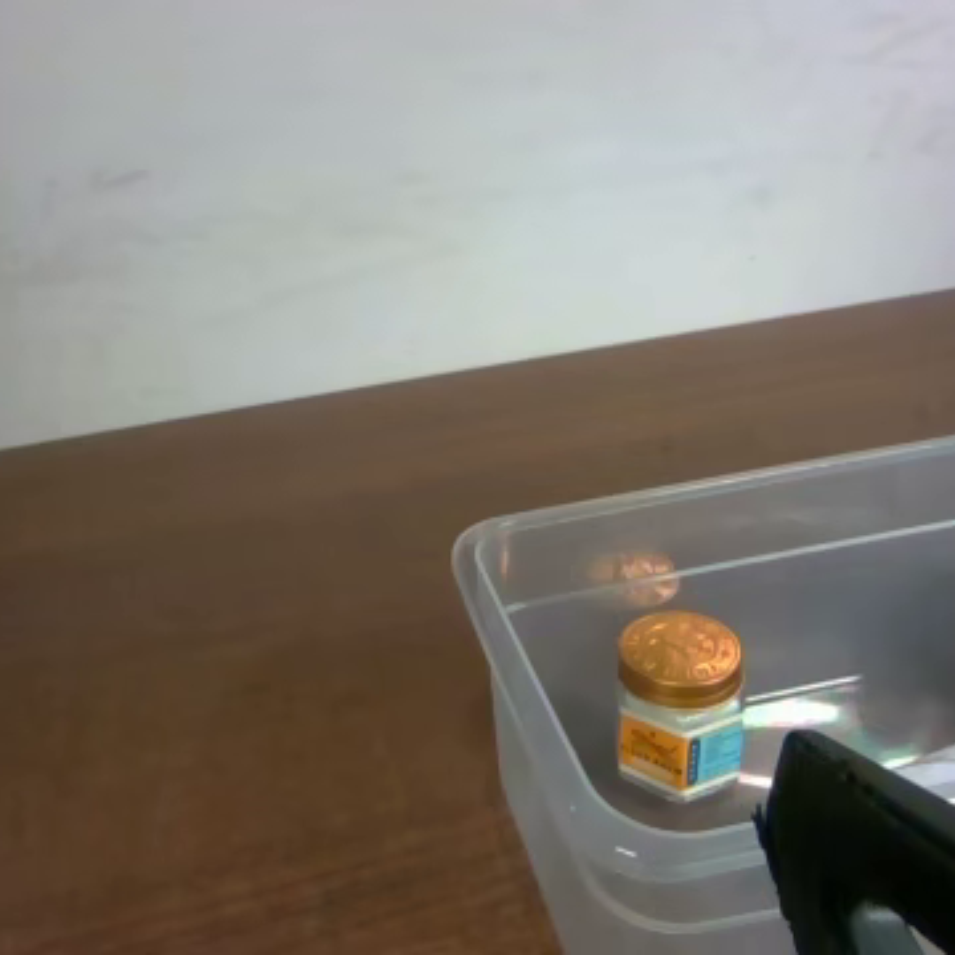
How far is the container at pixel [927, 574] from the end effector fingertips? No need to be exact.
=> 12 in.
